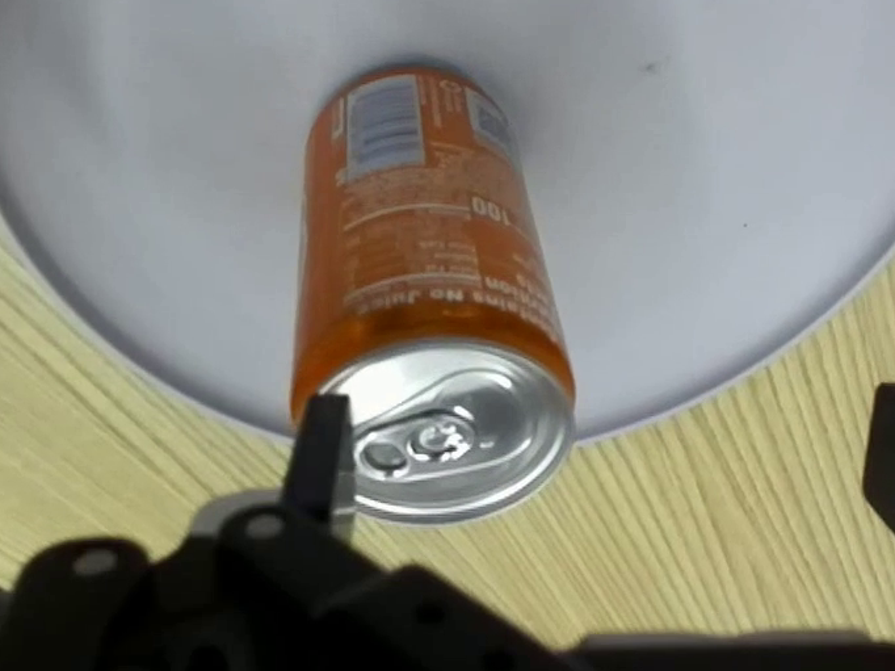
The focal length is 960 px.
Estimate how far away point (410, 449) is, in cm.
18.6
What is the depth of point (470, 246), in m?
0.19
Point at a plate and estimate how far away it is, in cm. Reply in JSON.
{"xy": [722, 19], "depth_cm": 24.7}
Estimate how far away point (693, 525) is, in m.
0.40
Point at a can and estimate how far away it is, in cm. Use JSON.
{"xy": [425, 321], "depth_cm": 17.1}
